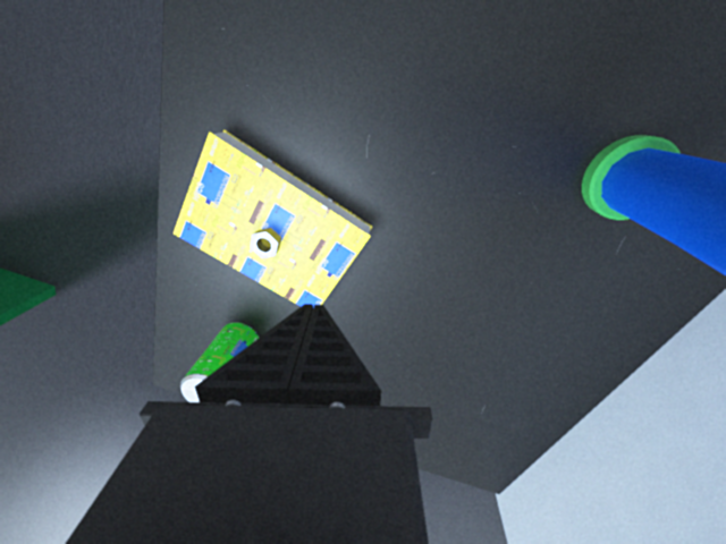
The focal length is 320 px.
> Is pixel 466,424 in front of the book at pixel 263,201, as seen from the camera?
No.
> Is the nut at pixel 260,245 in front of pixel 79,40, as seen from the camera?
Yes.
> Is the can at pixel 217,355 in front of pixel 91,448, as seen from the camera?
Yes.
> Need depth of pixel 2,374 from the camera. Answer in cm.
166.3 cm.
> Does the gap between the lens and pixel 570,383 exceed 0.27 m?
Yes.
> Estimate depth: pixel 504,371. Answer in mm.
518 mm.
